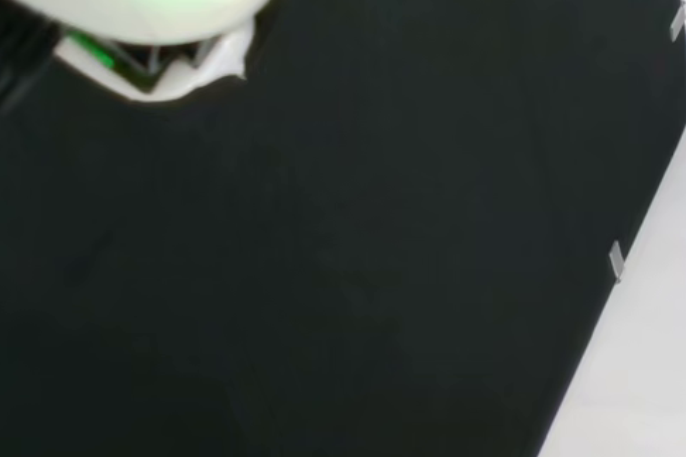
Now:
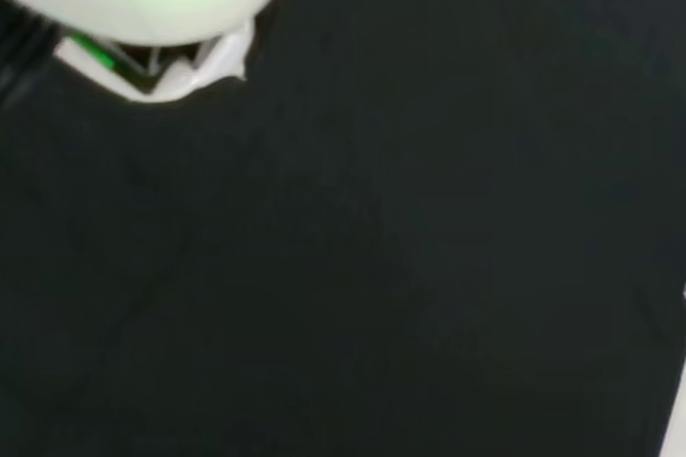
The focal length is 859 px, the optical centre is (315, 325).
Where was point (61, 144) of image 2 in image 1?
[54, 67]
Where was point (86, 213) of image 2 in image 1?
[72, 139]
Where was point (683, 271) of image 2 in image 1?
[612, 232]
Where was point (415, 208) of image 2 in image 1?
[380, 155]
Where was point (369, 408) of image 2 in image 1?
[312, 344]
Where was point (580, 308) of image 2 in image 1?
[515, 261]
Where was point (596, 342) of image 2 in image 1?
[524, 294]
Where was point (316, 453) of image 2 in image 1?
[260, 383]
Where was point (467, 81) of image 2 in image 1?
[447, 31]
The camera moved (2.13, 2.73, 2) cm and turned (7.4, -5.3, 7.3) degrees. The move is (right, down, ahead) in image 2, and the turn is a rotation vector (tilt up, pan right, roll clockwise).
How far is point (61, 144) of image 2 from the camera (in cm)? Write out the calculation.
Match in image 1: (54, 67)
Lens distortion: small
With the camera's turn undone = (54, 67) rotated by (-7.4, 5.3, -7.3) degrees = (122, 217)
Disparity in y = 217 - 144 = 73 px
Pixels from centre = 217 - 325 = -108 px
Depth = (focal length · move down - pixels from centre · move ahead) / disparity = (859 · 2.73 - (-108) · 2) / 73 = (2345.07 - (-216)) / 73 = 2561.07 / 73 = 35.1 cm
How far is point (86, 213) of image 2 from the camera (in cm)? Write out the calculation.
Match in image 1: (72, 139)
Lens distortion: small
With the camera's turn undone = (72, 139) rotated by (-7.4, 5.3, -7.3) degrees = (145, 281)
Disparity in y = 281 - 213 = 68 px
Pixels from centre = 281 - 325 = -44 px
Depth = (focal length · move down - pixels from centre · move ahead) / disparity = (859 · 2.73 - (-44) · 2) / 68 = (2345.07 - (-88)) / 68 = 2433.07 / 68 = 35.8 cm
